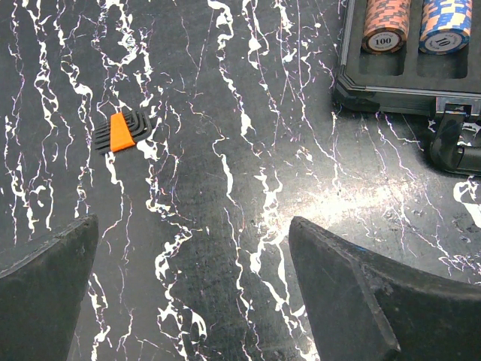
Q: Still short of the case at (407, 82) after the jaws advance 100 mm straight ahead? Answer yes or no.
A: yes
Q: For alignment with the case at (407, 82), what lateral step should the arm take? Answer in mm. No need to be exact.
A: 203 to the right
